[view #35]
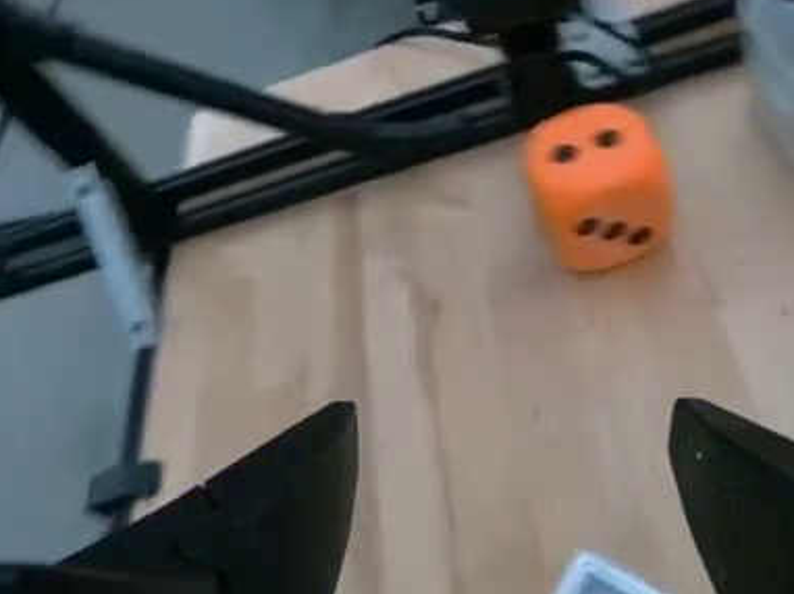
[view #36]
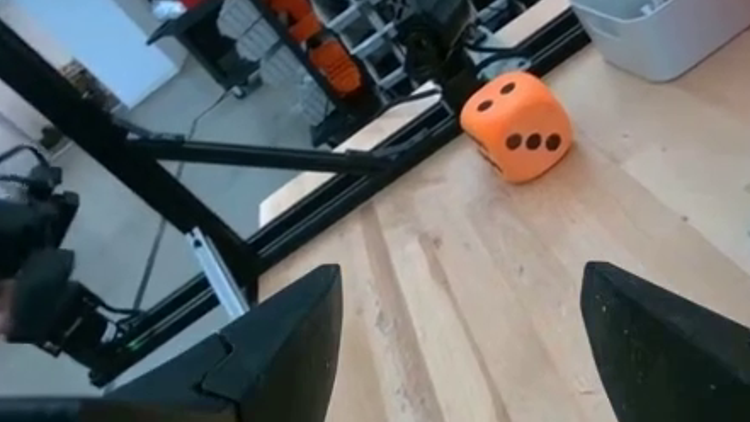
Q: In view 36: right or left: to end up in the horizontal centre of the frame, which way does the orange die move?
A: Left.
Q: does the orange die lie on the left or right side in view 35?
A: Right.
